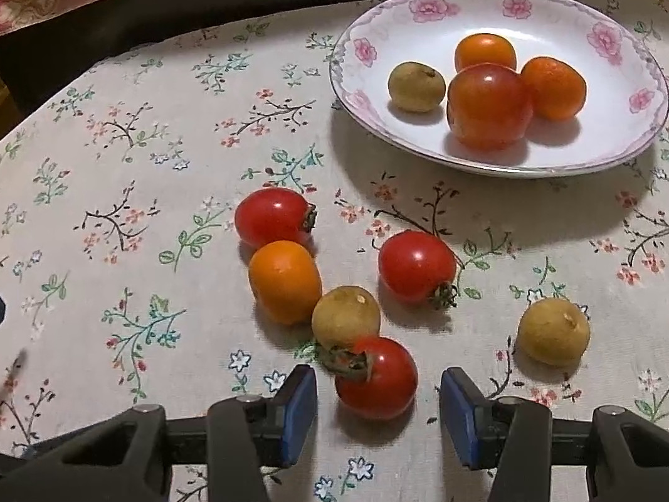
(1) A scan reads the image's pixels row by row starting from the bottom. Which does it reach first, the small tan round fruit at (552, 332) or the red tomato at (273, 214)?
Solution: the small tan round fruit
(2) For a viewer looking at a mirror reflection of this photo, which item sits on the left-hand side, the orange tomato at (284, 276) or the small tan round fruit at (552, 332)?
Solution: the small tan round fruit
(3) Would the left-right distance between the red tomato at (273, 214) and the small tan round fruit at (552, 332) start shrinking if the red tomato at (273, 214) rolled toward the right of the picture?
Solution: yes
